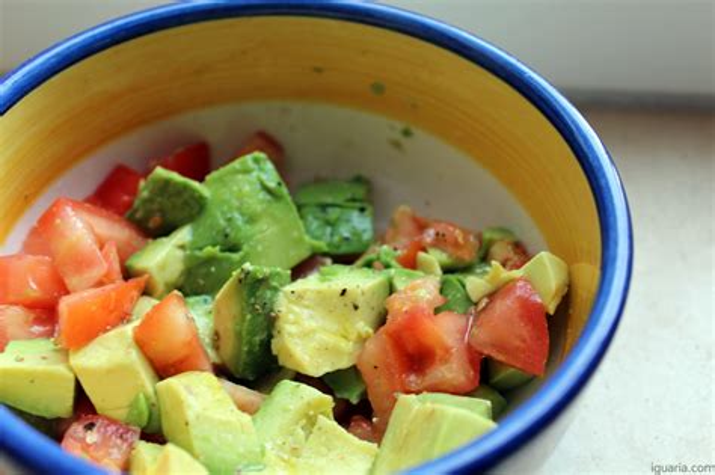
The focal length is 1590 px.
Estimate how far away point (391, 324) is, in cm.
33.7
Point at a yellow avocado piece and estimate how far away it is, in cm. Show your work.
Pixel: (328, 318)
Opposite edges: (278, 361), (380, 273)
Apparent size = √((380 - 278)² + (361 - 273)²) = 135 px
Real size ≈ 2.9 cm
Depth = focal length · real size / apparent size = 1590 · 2.9 / 135 = 34.2 cm
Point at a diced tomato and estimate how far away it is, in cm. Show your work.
Pixel: (417, 350)
Opposite edges: (376, 429), (444, 299)
Apparent size = √((444 - 376)² + (429 - 299)²) = 147 px
Real size ≈ 3.1 cm
Depth = focal length · real size / apparent size = 1590 · 3.1 / 147 = 33.5 cm
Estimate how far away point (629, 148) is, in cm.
42.5
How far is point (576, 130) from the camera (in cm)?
33.4
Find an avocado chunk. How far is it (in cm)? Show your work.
Pixel: (252, 214)
Opposite edges: (213, 172), (297, 263)
Apparent size = √((297 - 213)² + (263 - 172)²) = 124 px
Real size ≈ 2.8 cm
Depth = focal length · real size / apparent size = 1590 · 2.8 / 124 = 35.9 cm
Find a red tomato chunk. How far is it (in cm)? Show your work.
Pixel: (513, 327)
Opposite edges: (503, 287), (525, 371)
Apparent size = √((525 - 503)² + (371 - 287)²) = 87 px
Real size ≈ 1.8 cm
Depth = focal length · real size / apparent size = 1590 · 1.8 / 87 = 32.9 cm
